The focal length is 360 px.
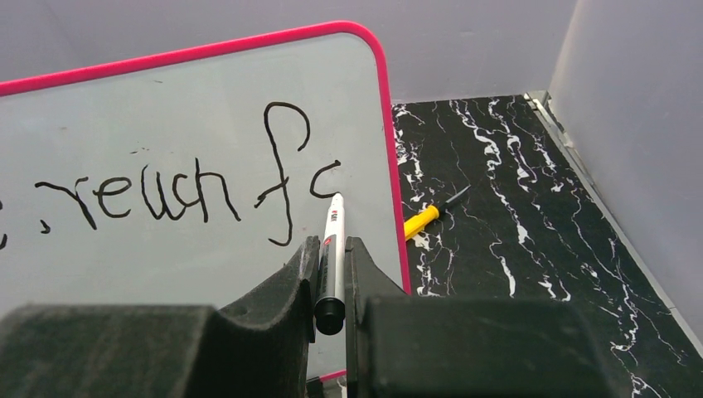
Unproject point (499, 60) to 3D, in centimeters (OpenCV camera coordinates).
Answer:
(24.6, -23.7, 59.6)

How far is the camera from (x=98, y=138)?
19.6 cm

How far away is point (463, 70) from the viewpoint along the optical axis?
60.3 cm

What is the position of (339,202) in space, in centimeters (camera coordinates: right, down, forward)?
(-0.8, 0.0, 21.7)

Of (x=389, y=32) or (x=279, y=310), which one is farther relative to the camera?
(x=389, y=32)

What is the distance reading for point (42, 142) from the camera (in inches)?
7.50

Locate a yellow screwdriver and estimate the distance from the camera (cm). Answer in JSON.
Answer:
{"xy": [423, 220], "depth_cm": 43.0}

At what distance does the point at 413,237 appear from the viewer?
0.431 metres

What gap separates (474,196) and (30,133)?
0.433m

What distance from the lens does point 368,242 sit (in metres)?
0.262

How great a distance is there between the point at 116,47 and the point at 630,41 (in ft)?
2.409

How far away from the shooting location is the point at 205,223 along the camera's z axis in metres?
0.231

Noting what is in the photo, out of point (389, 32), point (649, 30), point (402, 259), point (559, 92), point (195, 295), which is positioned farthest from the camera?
point (559, 92)

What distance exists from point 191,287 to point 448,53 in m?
0.525

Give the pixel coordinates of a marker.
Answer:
(333, 240)

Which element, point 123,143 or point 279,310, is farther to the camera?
point 123,143

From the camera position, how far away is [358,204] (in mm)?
250

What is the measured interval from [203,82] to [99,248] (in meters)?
0.124

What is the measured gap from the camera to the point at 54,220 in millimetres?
209
